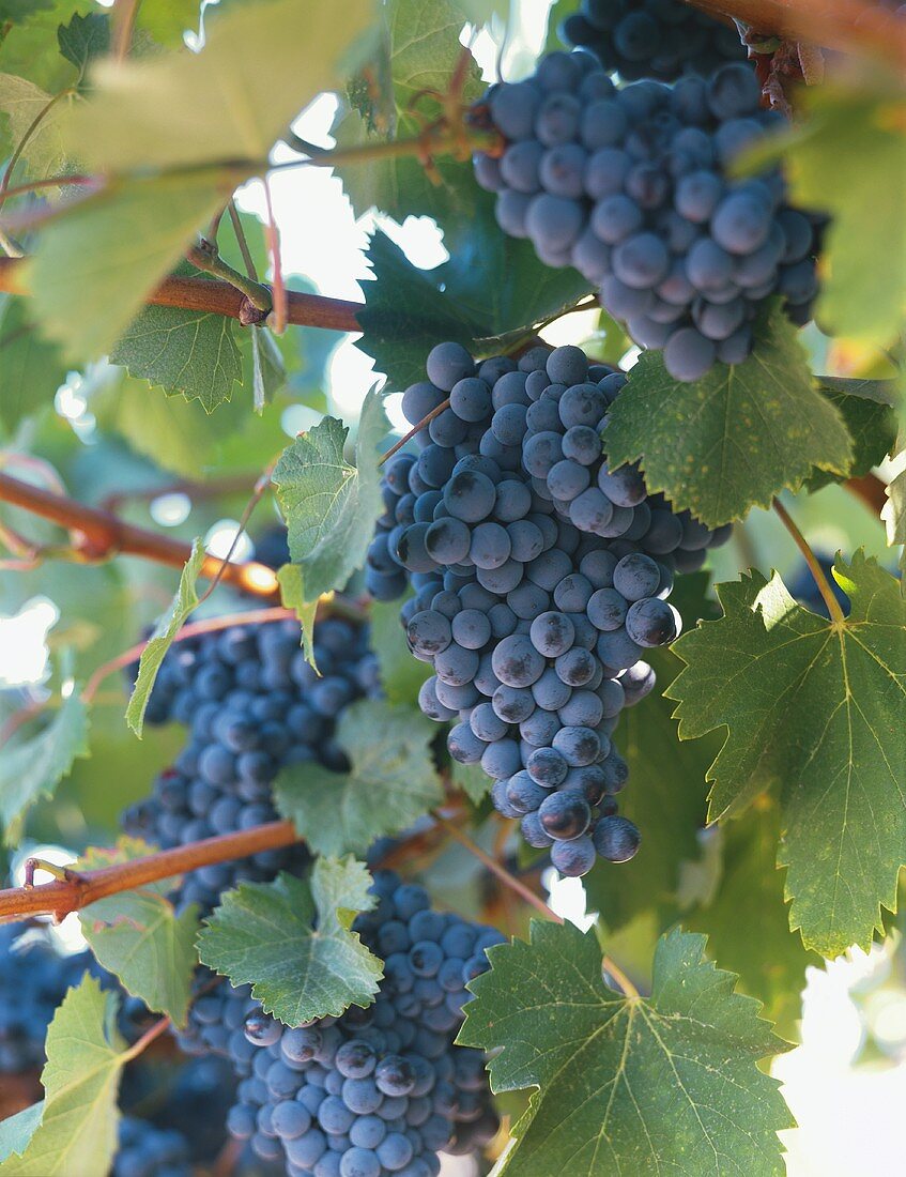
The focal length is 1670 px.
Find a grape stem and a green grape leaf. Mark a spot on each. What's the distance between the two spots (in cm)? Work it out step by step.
Grape stem: at (528, 897), depth ≈ 55.8 cm
Green grape leaf: at (730, 428), depth ≈ 44.2 cm
Difference across the image ≈ 15.3 cm
Depth difference = 55.8 − 44.2 = 11.6 cm
Total distance = √(difference across the image² + depth difference²) = √(15.3² + 11.6²) = 19.2 cm
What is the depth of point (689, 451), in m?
0.441
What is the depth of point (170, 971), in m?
0.545
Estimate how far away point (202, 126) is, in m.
0.372
